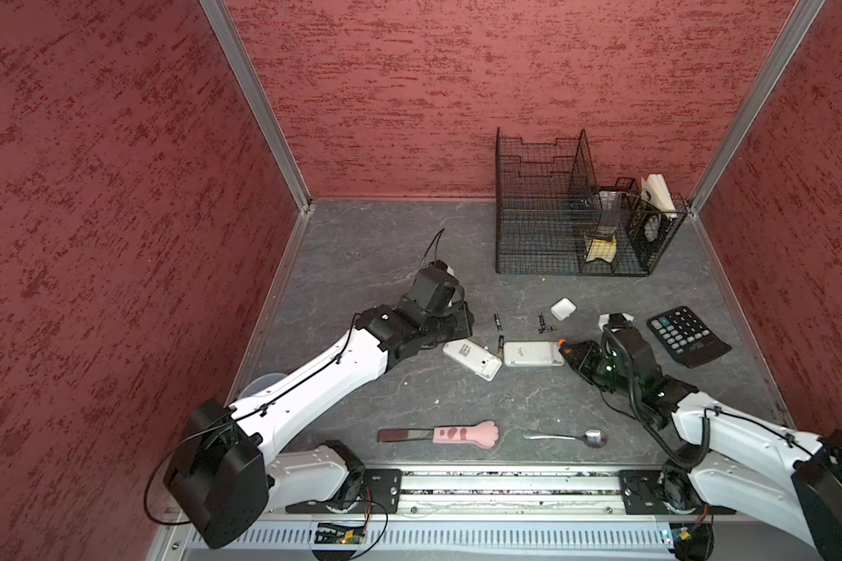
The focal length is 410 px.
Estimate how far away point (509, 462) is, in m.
0.80
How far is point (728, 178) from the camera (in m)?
1.13
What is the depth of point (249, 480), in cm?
40.5
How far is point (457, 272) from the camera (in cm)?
107.4
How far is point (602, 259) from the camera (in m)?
1.07
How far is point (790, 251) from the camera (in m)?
0.91
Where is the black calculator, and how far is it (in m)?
(679, 330), 0.952 m
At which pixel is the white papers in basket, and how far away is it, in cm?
(653, 188), 99.8 cm
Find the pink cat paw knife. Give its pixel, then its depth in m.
(485, 434), 0.796 m
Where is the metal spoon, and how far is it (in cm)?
(596, 439), 79.0 cm
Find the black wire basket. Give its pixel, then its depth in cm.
(553, 217), 120.5 cm
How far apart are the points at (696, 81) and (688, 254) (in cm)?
44.8
